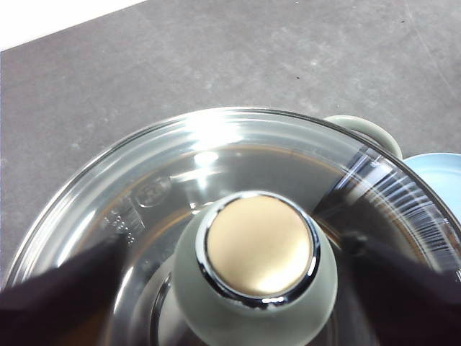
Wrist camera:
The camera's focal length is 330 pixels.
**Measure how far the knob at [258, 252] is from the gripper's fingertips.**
~0.7 in

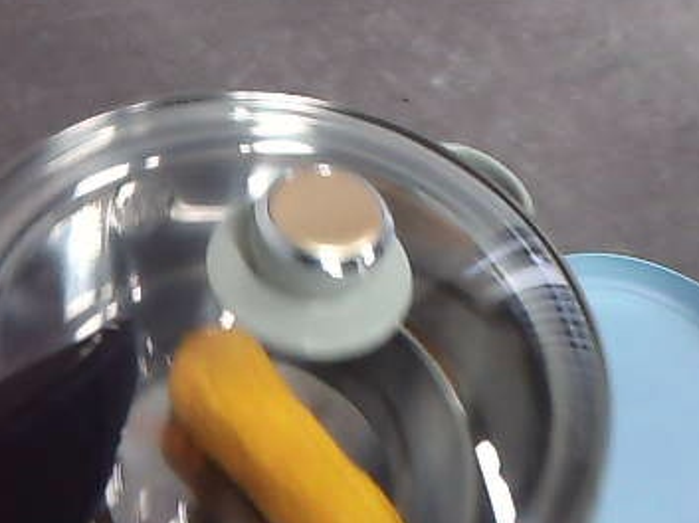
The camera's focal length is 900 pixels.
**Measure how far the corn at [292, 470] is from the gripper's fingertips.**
~8.9 in

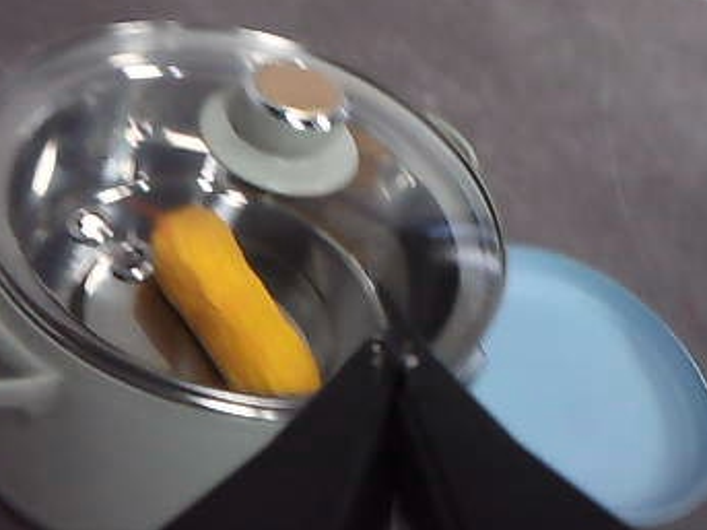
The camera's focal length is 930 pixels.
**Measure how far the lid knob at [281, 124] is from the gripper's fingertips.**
~9.6 in

